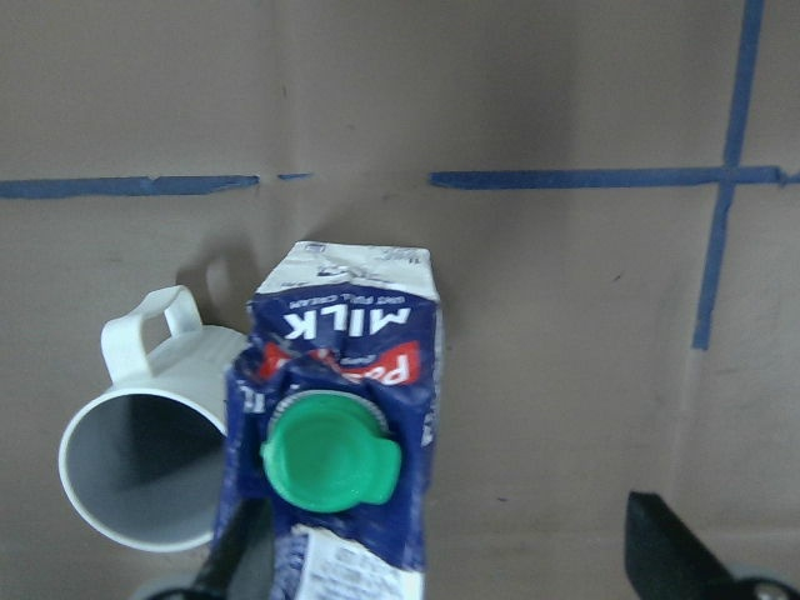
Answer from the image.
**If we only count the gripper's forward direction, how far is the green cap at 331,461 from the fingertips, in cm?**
1.0 cm

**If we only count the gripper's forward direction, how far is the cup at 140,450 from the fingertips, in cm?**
13.9 cm

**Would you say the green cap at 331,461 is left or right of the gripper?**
left

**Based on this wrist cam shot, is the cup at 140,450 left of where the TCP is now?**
yes

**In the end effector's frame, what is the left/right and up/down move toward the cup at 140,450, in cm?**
15.1 cm left, 3.5 cm down

